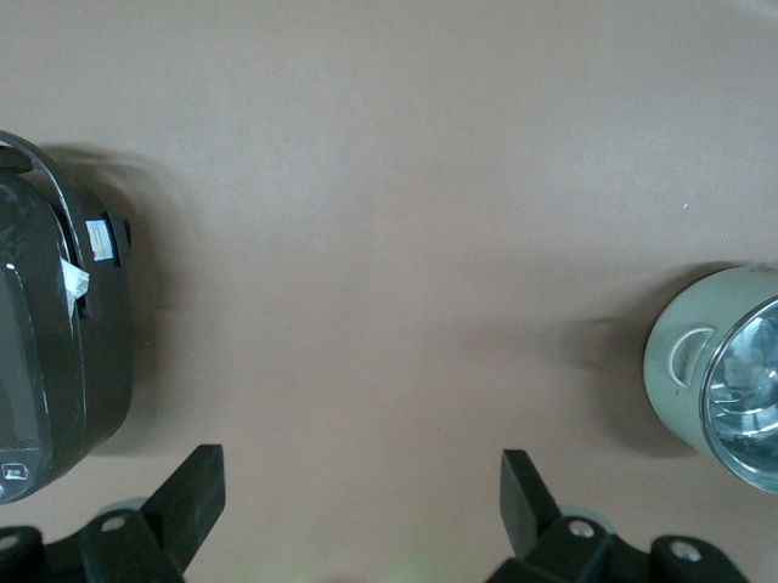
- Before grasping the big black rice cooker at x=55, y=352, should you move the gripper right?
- No
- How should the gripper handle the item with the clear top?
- Hold it gently by its body or side handle and avoid knocking the clear top.
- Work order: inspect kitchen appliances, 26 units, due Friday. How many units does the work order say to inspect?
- The work order says to inspect 26 units.
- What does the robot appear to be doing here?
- It seems to be hovering over the surface with its gripper open, perhaps about to reach for one of the appliances.
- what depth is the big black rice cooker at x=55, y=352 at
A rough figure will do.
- Depth: 46 centimeters.
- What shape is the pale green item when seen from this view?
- Round, like a short cylinder
